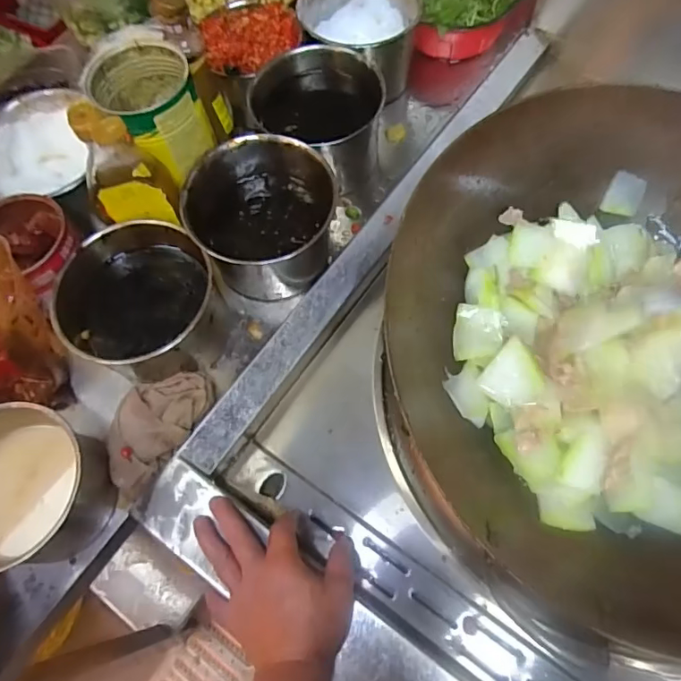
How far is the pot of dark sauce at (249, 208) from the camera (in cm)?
56.6
